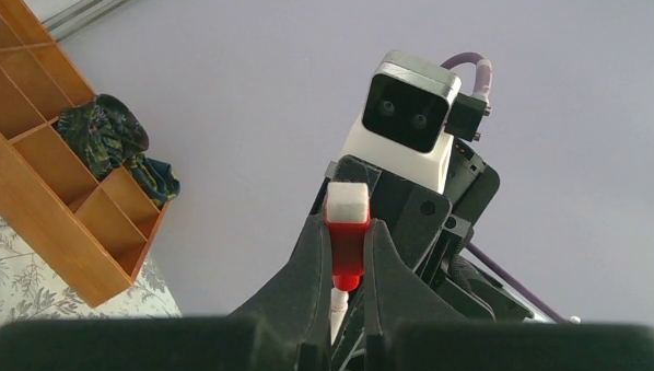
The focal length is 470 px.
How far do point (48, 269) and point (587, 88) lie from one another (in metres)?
0.739

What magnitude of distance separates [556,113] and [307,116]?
1.260 feet

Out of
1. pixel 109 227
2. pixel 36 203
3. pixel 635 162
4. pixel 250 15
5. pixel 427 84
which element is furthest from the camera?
pixel 250 15

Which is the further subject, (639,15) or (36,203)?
(639,15)

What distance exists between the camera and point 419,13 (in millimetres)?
733

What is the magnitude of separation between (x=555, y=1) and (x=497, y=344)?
815 mm

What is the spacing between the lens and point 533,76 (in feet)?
2.303

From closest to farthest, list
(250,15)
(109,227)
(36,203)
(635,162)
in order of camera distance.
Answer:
(36,203), (109,227), (635,162), (250,15)

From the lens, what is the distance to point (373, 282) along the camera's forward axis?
0.094 metres

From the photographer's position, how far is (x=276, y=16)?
2.491 ft

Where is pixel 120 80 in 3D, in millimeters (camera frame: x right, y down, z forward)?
(-332, -171, 778)

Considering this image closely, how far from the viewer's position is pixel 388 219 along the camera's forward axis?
0.766ft

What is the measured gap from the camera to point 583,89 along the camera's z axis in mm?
691

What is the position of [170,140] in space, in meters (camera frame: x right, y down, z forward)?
(-0.247, -0.072, 0.762)

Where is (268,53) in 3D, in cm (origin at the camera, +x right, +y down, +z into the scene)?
(-9.3, -21.3, 75.6)

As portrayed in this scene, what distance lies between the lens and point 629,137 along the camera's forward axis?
2.220 feet

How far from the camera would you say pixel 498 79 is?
0.708 metres

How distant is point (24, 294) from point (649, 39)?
33.95 inches

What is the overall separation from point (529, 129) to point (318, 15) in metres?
0.378

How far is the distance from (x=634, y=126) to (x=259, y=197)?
585 mm

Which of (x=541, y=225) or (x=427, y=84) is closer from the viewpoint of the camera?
(x=427, y=84)

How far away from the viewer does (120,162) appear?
58.1cm

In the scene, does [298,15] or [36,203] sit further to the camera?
[298,15]
